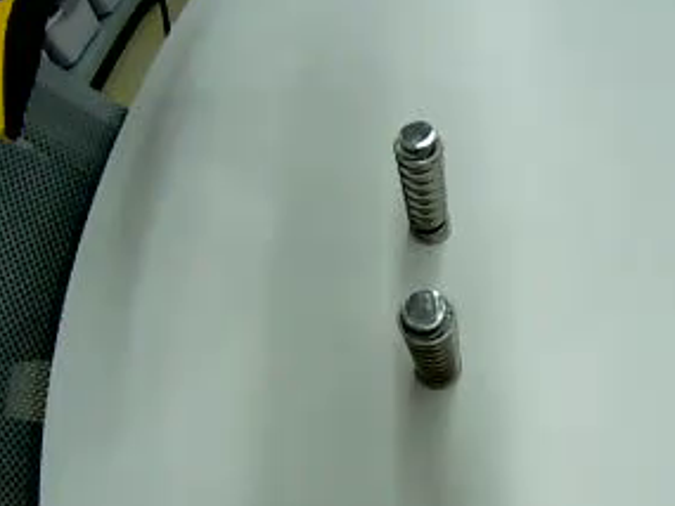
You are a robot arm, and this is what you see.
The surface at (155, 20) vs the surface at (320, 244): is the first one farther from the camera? yes
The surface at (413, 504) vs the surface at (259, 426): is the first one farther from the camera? no
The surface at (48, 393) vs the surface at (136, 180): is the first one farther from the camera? no
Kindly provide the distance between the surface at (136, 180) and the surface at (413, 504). Straight-line distance, the surface at (136, 180) to the surface at (413, 504): 22.4 centimeters.
